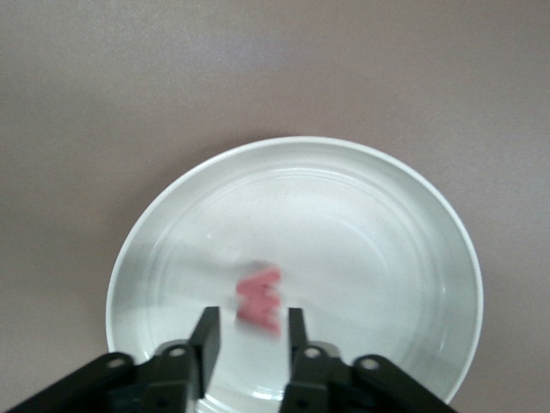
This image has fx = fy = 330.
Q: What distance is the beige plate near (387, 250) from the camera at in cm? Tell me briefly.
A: Close to 18.9 cm.
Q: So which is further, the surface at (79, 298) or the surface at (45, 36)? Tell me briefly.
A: the surface at (79, 298)
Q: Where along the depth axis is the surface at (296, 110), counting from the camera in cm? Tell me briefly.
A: Looks like 17.7 cm.
